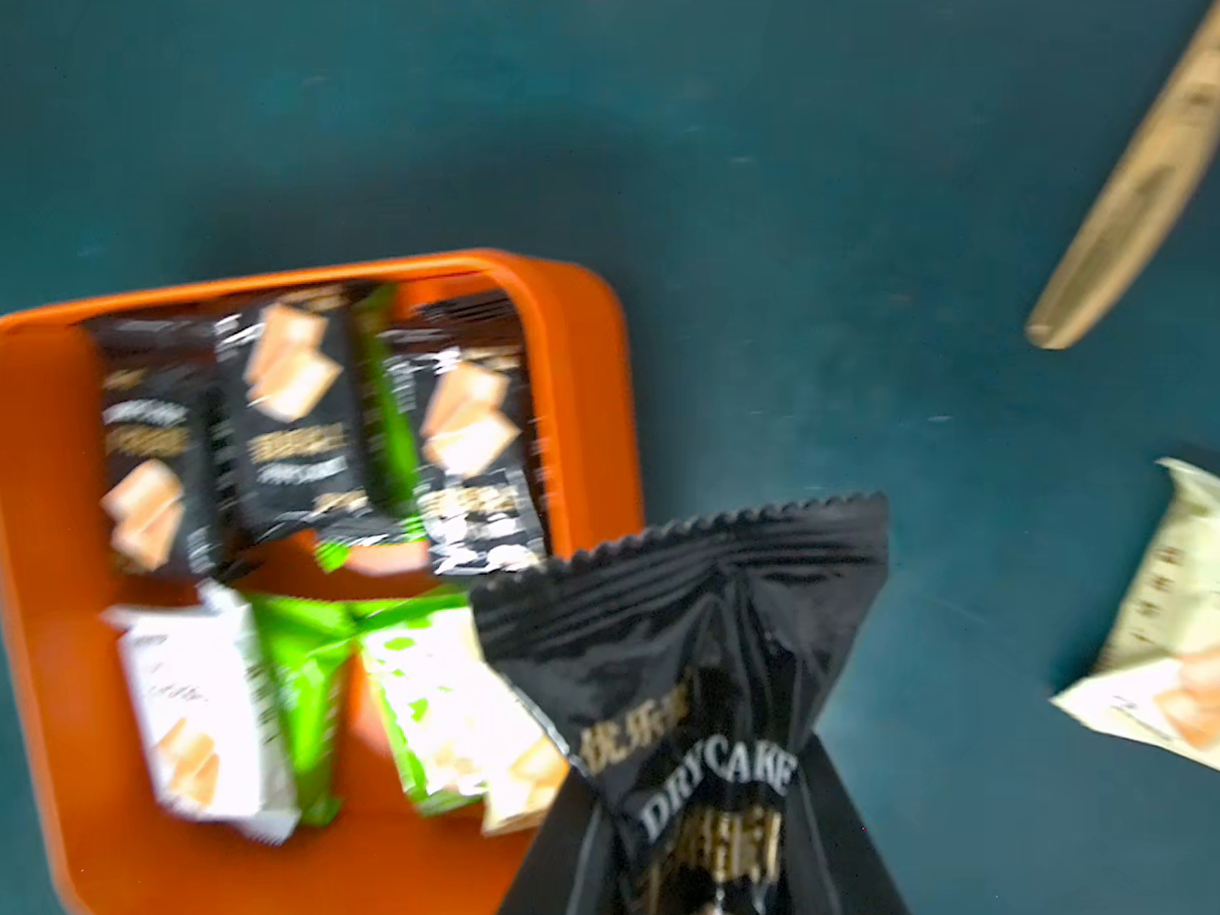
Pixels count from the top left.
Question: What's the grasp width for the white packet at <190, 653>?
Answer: Approx. 50 millimetres.

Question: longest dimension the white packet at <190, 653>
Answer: Approx. 76 millimetres.

